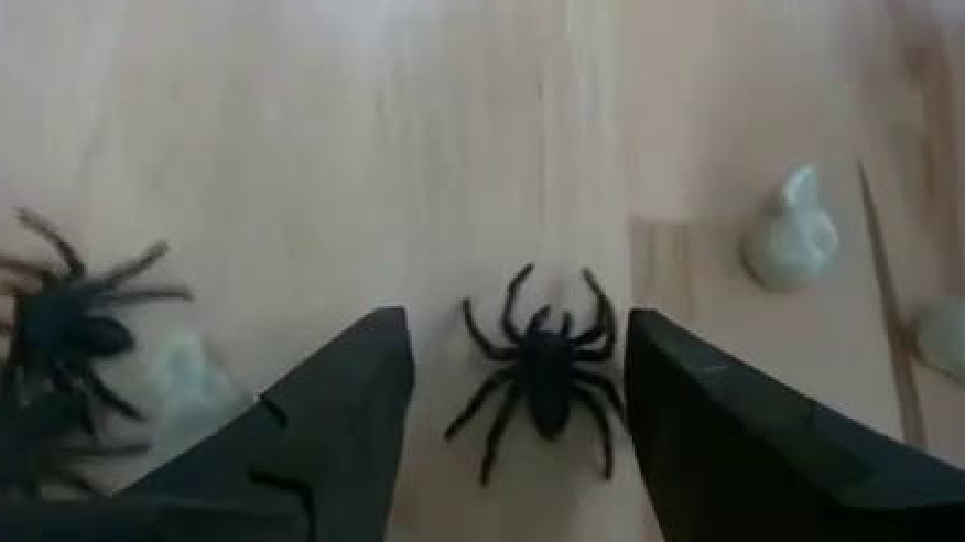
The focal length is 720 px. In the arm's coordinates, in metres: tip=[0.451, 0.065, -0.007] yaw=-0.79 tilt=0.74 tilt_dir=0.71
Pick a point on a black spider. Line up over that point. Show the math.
Black spider: at (545, 353)
Where the gripper would land: (529, 350)
Offset right in the image: about 0.002 m
Offset up in the image: about -0.001 m
Image right, in the arm's axes = (cos(yaw), sin(yaw)) = (cos(-0.79), sin(-0.79)) = (0.704, -0.710)
Image up, in the arm's axes = (-sin(yaw), cos(yaw)) = (0.710, 0.704)
Move = offset right * image right + offset up * image up = 0.002 * (0.704, -0.710) + (-0.001) * (0.710, 0.704) = (0.001, -0.002) m
Target = tip + move = (0.451, 0.065) + (0.001, -0.002) = (0.452, 0.063) m
Distance to move = sqrt(0.001^2 + (-0.002)^2) = 0.002 m
Lined up already (within 0.02 m)? 0.002 < 0.02, so yes
